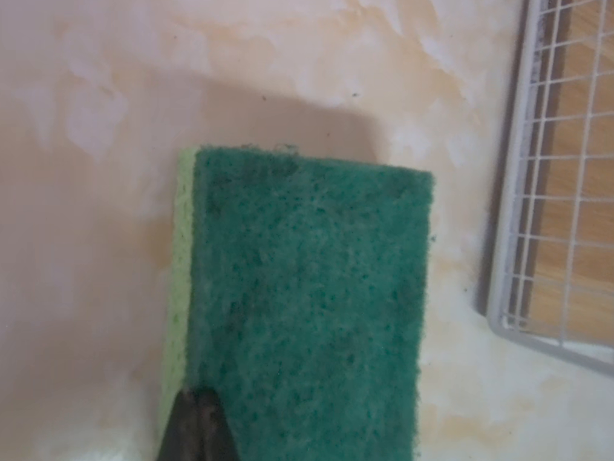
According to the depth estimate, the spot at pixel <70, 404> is 9.5 cm from the camera.
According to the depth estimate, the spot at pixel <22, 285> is 8.5 cm from the camera.
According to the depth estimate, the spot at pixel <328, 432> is 11.2 cm from the camera.
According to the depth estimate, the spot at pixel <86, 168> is 9.1 cm from the camera.
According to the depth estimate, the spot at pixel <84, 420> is 9.8 cm from the camera.
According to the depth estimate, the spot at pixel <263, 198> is 9.8 cm from the camera.
